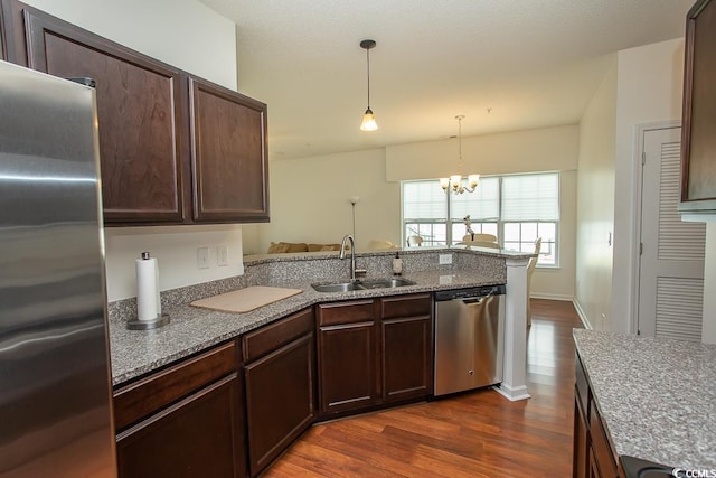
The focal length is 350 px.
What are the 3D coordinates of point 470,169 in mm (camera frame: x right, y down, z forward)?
(1957, -1207, 6090)

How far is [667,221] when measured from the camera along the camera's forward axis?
110 inches

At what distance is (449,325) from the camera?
2.55 m

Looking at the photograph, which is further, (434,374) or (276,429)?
(434,374)

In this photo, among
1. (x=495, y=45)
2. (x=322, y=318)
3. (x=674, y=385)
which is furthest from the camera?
(x=495, y=45)

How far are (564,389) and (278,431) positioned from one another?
2220 millimetres

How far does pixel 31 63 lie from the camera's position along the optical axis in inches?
45.1

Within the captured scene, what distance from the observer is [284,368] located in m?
1.97

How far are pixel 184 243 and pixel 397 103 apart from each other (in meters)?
3.02

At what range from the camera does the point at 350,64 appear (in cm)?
302

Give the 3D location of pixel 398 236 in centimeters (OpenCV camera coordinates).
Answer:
(80, -4, 686)

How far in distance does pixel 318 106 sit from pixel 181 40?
92.0 inches

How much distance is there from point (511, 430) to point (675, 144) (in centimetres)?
252

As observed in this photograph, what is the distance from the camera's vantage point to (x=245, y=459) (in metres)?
1.71

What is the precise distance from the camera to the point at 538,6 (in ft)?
7.33

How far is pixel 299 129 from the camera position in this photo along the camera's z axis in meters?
5.34

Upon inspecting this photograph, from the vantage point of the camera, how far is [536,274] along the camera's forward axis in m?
5.81

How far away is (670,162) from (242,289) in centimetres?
342

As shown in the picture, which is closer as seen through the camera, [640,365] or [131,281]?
[640,365]

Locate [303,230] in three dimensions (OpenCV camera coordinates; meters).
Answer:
(-1.21, -0.20, 7.83)

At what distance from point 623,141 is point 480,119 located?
2260 mm

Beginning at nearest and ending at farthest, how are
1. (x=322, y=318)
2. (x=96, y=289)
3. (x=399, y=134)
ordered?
(x=96, y=289), (x=322, y=318), (x=399, y=134)

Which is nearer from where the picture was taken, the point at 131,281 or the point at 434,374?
the point at 131,281
